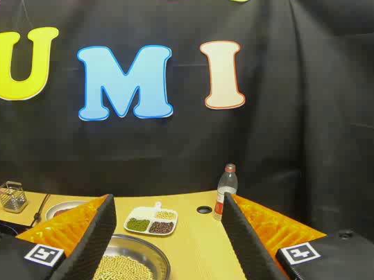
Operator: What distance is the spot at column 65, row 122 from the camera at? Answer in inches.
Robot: 28.4 in
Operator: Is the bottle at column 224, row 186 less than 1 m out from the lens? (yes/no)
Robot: yes
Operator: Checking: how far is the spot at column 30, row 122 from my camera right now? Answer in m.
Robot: 0.683 m
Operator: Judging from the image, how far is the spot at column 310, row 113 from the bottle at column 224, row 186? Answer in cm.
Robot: 47.3 cm
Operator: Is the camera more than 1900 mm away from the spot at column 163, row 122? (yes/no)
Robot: no
